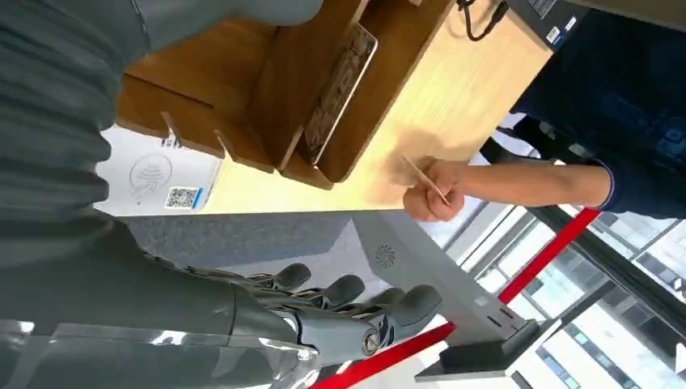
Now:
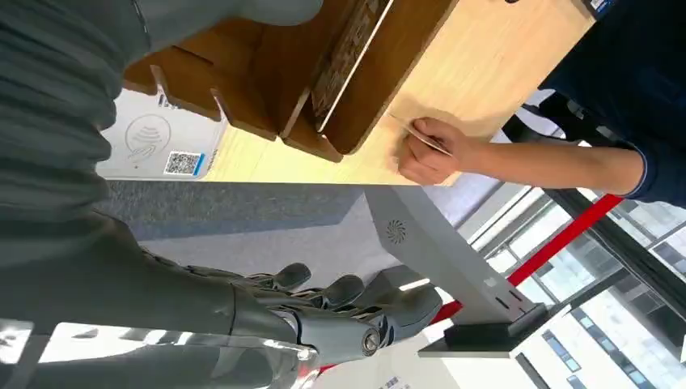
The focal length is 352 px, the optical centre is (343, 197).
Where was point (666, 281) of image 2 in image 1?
[652, 292]
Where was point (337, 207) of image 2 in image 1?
[326, 236]
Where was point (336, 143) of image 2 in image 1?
[327, 173]
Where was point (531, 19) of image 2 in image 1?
[496, 54]
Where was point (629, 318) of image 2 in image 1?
[622, 332]
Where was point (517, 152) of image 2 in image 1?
[496, 173]
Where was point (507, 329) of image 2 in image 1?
[501, 347]
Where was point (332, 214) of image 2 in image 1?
[320, 243]
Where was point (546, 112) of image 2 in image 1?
[520, 134]
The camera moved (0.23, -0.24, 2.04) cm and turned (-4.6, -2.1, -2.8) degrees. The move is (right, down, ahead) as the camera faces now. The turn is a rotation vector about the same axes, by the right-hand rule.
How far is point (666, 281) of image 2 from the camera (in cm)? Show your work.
Match in image 1: (652, 292)
Lens distortion: small
Corrected for the turn = (652, 292) rotated by (4.6, 2.1, 2.8) degrees = (664, 280)
Shift in x = 664 - 666 = -2 px, too small to triangulate
Depth by eye: about 222.9 cm
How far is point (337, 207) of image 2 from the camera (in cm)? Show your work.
Match in image 1: (326, 236)
Lens distortion: small
Corrected for the turn = (326, 236) rotated by (4.6, 2.1, 2.8) degrees = (338, 207)
Shift in x = 338 - 337 = 1 px, too small to triangulate
Depth by eye: about 199.3 cm
